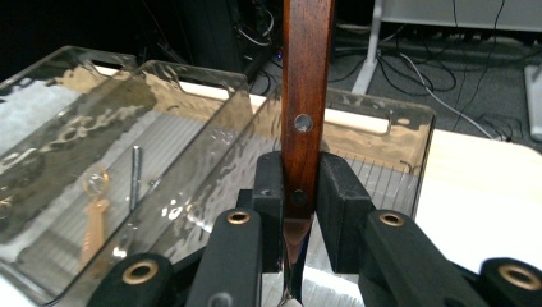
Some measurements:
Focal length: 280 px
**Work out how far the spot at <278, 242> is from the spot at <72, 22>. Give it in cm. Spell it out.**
One hundred forty-three centimetres

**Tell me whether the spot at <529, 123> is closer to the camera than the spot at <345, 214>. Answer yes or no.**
No

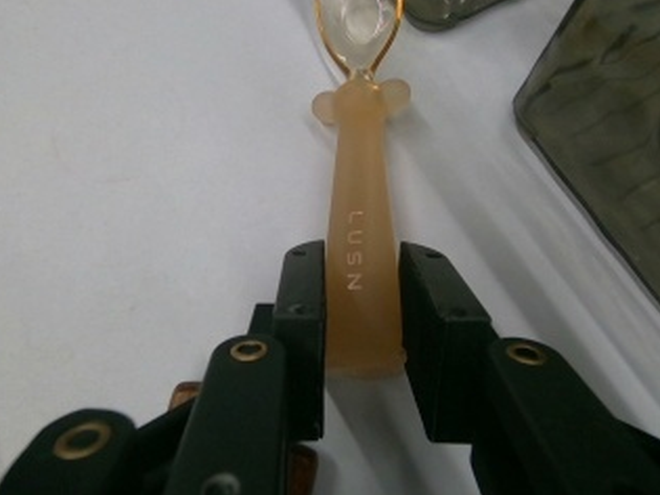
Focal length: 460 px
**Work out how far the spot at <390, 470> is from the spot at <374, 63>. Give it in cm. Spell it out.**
Ten centimetres

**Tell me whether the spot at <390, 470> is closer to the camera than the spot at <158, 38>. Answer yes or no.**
Yes

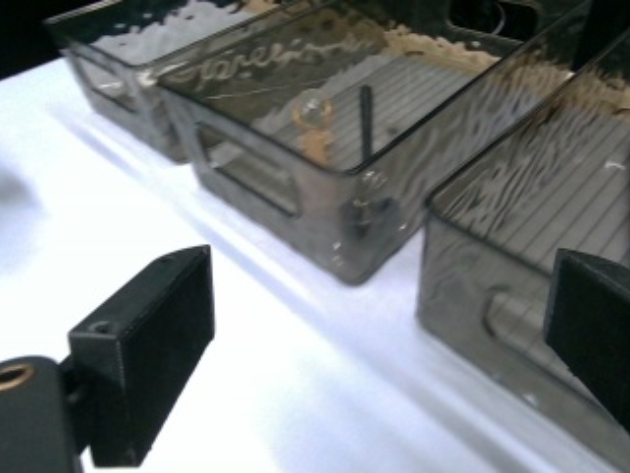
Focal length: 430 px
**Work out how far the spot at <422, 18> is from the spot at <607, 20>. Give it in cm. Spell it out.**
Fifteen centimetres

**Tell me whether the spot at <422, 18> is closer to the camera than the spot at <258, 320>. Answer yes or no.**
No

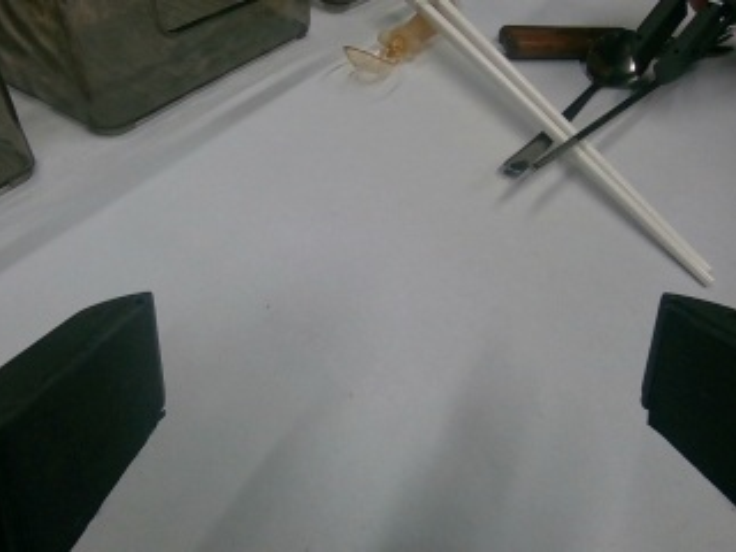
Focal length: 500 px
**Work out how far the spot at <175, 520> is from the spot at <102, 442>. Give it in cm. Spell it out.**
Six centimetres

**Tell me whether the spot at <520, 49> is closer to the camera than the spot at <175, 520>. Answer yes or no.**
No

